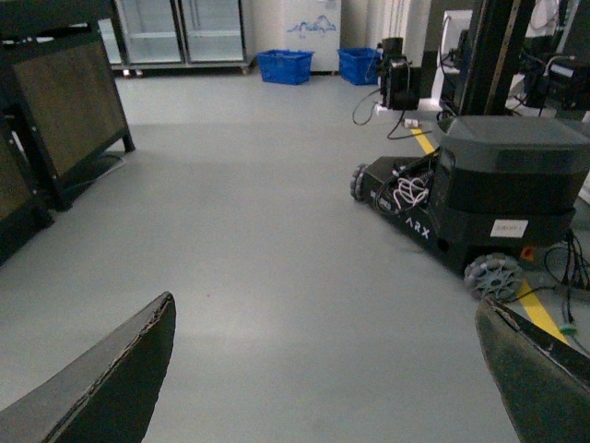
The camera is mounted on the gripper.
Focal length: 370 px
how far away is the point at x=447, y=194 from the camera in this shot
(a) 0.436 m (b) 0.869 m
(b)
From where the camera stands, is the point at x=454, y=179 or the point at x=106, y=378 closer?
(a) the point at x=106, y=378 (b) the point at x=454, y=179
(a)
The point at x=430, y=233 and the point at x=141, y=417: which one is nearer to the camera?
(a) the point at x=141, y=417 (b) the point at x=430, y=233
(a)
Please tell me the depth of the point at x=525, y=374 as seen from the camera.
(a) 0.036 m (b) 0.080 m (c) 0.054 m
(b)
Along the viewing direction, how far away is the point at x=132, y=391?
(a) 0.178 m (b) 0.077 m (c) 0.117 m
(b)
Quick check: how far is the point at x=430, y=233 from the point at x=447, y=194?
(a) 0.395 m (b) 0.796 m (c) 1.606 m (d) 0.196 m
(d)
